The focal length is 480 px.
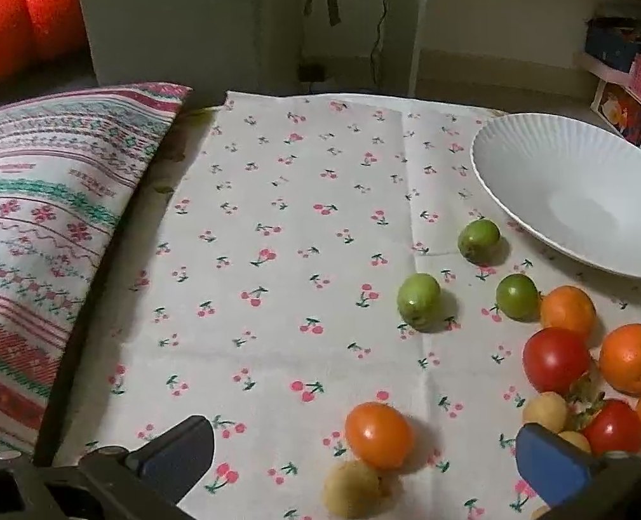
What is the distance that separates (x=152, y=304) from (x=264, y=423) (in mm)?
113

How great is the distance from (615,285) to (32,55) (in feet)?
2.095

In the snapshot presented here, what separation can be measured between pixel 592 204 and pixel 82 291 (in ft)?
1.300

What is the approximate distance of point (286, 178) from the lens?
38.5 cm

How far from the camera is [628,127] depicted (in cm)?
113.4

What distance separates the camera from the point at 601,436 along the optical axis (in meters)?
0.194

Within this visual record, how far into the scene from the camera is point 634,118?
1105 millimetres

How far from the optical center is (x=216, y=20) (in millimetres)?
413

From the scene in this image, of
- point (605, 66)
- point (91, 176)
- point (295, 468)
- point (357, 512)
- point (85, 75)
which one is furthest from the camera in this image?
point (605, 66)

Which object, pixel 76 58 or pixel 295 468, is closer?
pixel 295 468

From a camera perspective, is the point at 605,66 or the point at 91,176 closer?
the point at 91,176

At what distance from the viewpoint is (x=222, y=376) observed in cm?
25.4

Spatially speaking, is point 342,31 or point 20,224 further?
point 342,31

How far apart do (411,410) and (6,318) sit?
0.225 m

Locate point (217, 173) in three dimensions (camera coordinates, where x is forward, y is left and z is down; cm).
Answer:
(39.2, 8.7, -7.5)

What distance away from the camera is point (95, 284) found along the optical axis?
304 mm

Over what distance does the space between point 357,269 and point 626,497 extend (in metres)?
0.250

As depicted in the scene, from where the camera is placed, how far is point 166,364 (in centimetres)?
26.0

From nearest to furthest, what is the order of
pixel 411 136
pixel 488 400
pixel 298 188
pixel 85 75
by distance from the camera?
pixel 488 400
pixel 298 188
pixel 411 136
pixel 85 75

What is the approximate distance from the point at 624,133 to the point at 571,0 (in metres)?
0.442

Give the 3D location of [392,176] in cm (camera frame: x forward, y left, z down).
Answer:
(38.7, -5.8, -7.0)

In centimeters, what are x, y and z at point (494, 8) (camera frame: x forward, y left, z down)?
(117.9, -48.2, -75.3)

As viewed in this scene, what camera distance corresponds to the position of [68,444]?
0.714 feet
